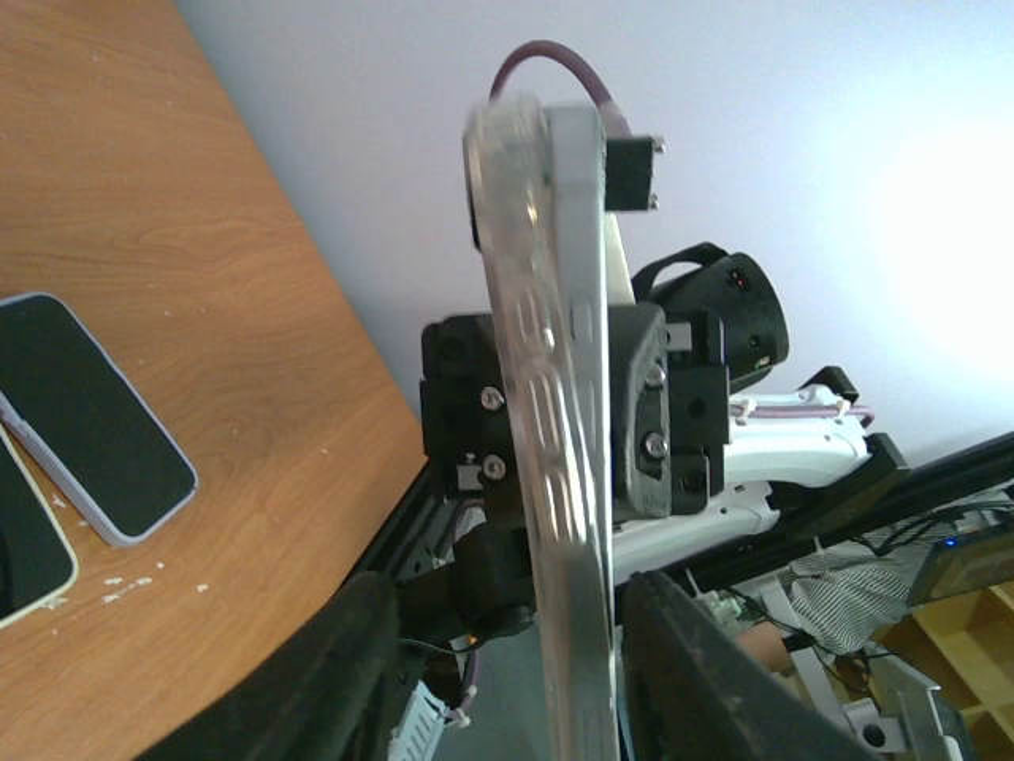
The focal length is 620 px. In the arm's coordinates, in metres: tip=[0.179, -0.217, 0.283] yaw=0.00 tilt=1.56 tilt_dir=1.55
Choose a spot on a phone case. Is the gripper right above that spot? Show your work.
Phone case: pixel (43, 455)
Spot straight below the gripper: (510, 609)
Offset right in the picture: about -0.039 m
Offset up in the picture: about 0.201 m
Picture right, in the arm's axes = (cos(yaw), sin(yaw)) = (cos(0.00), sin(0.00)) = (1.000, 0.000)
Picture up, in the arm's axes = (-sin(yaw), cos(yaw)) = (0.000, 1.000)
Move = offset right * picture right + offset up * picture up = -0.039 * (1.000, 0.000) + 0.201 * (0.000, 1.000) = (-0.039, 0.201) m
Target = tip + move = (0.179, -0.217) + (-0.039, 0.201) = (0.140, -0.016) m
Distance to move = sqrt((-0.039)^2 + 0.201^2) = 0.205 m
Lined up (within 0.02 m)? 0.205 >= 0.02, so no
